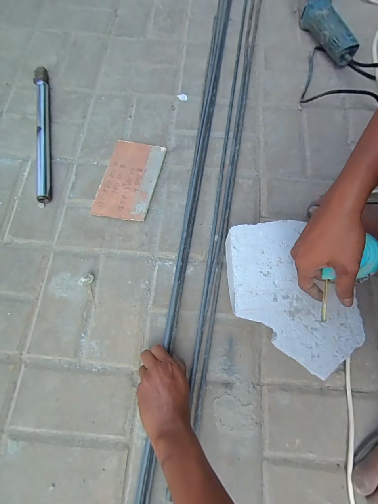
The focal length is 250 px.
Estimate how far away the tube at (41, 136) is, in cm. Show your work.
Edges: (41, 67), (45, 204)
Physical size ≈ 32.9 cm
Apparent size = √((45 - 41)² + (204 - 67)²) = 137 px
Depth = focal length · physical size / apparent size = 250 · 32.9 / 137 = 60.0 cm
